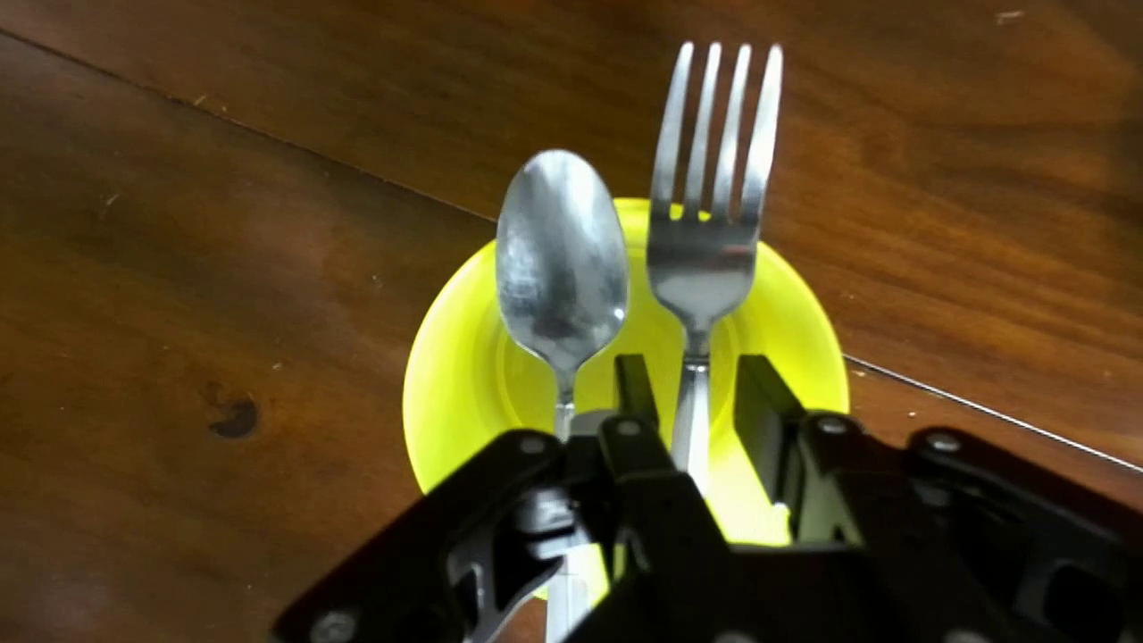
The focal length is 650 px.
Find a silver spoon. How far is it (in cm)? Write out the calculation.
Position in the image: (561, 248)
Edge pixels: (497, 295), (627, 295)
Size in the image = 627 - 497 = 130 px
Physical size: about 3.2 cm
Distance = focal length * physical size / size in the image = 650 * 3.2 / 130 = 16.0 cm
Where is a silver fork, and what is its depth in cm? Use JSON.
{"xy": [700, 251], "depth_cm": 16.5}
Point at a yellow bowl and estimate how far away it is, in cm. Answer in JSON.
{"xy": [478, 385], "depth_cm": 20.9}
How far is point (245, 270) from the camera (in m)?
0.217
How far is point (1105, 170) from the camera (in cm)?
20.5
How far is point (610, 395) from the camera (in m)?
0.225
